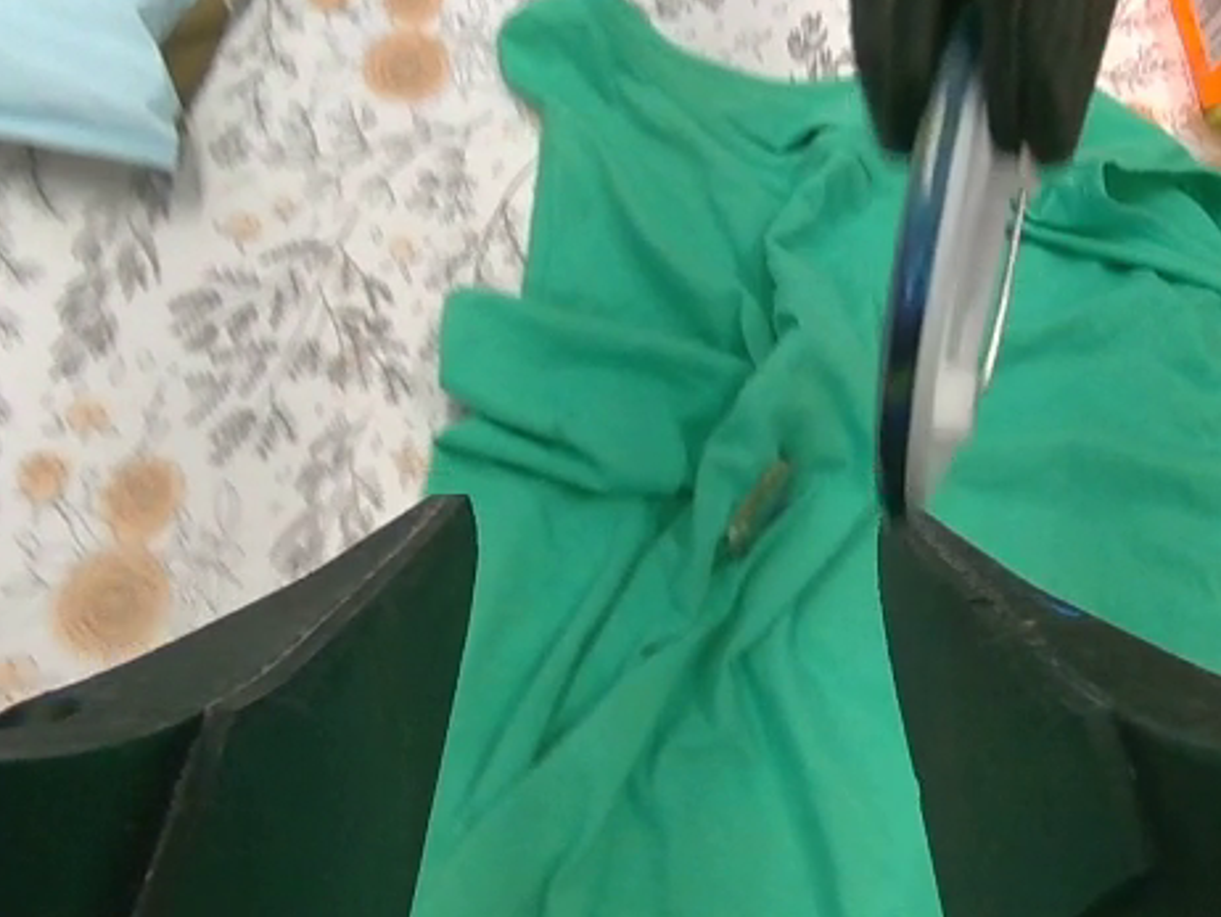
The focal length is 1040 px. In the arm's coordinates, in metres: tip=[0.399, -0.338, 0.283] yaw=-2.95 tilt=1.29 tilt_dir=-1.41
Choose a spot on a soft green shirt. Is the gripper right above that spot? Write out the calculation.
Soft green shirt: pixel (677, 836)
Going straight down, the gripper lands at: (602, 713)
Gap right in the picture ≈ 0.029 m
Gap up in the picture ≈ -0.040 m
Picture right, in the arm's axes = (cos(yaw), sin(yaw)) = (cos(-2.95), sin(-2.95)) = (-0.982, -0.190)
Picture up, in the arm's axes = (-sin(yaw), cos(yaw)) = (0.190, -0.982)
Move = gap right × picture right + gap up × picture up = 0.029 × (-0.982, -0.190) + (-0.040) × (0.190, -0.982) = (-0.036, 0.034) m
New position = tip + move = (0.399, -0.338) + (-0.036, 0.034) = (0.363, -0.304) m
Length of the move = √((-0.036)² + 0.034²) = 0.050 m
Lined up (within 0.02 m)? 0.050 ≥ 0.02, so no
